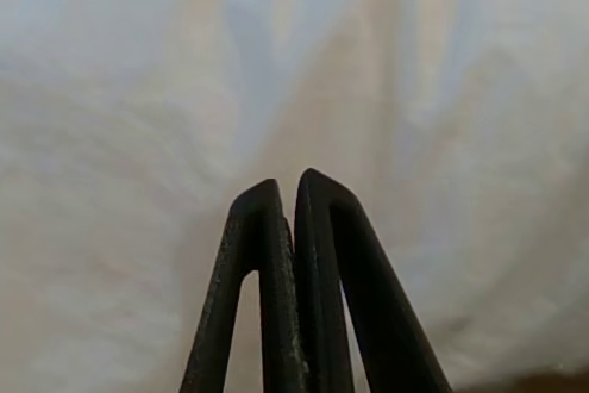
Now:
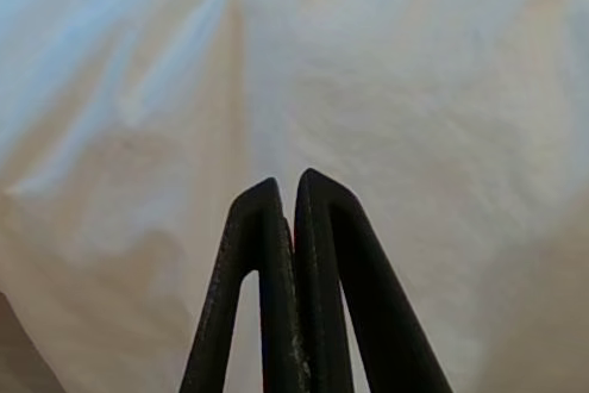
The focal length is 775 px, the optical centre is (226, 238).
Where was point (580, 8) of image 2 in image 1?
[230, 1]
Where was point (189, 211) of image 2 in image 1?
out of view
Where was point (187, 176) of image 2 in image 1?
out of view
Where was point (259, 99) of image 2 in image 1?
out of view
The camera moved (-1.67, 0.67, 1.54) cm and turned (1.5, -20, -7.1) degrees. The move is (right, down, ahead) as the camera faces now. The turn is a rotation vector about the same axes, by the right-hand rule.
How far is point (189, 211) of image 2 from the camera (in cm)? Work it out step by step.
In image 1: out of view, so can't triangulate
Estimated depth ≈ 49.3 cm
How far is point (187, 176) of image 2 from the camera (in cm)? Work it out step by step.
In image 1: out of view, so can't triangulate
Estimated depth ≈ 48.8 cm
